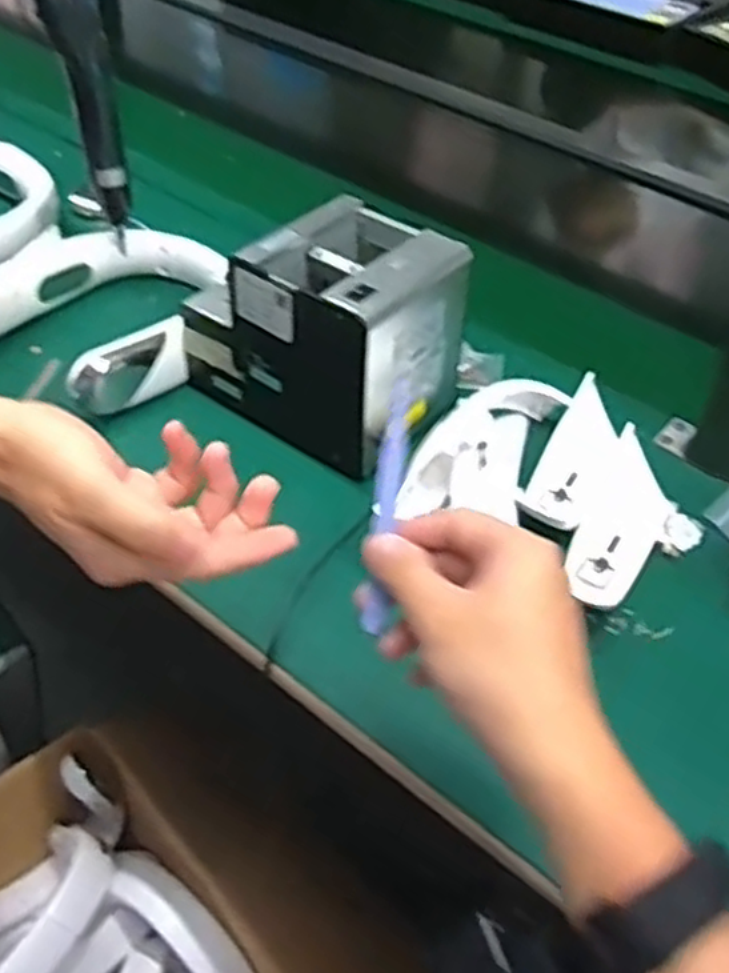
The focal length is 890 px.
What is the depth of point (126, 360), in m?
0.683
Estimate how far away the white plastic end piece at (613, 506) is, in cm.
63.2
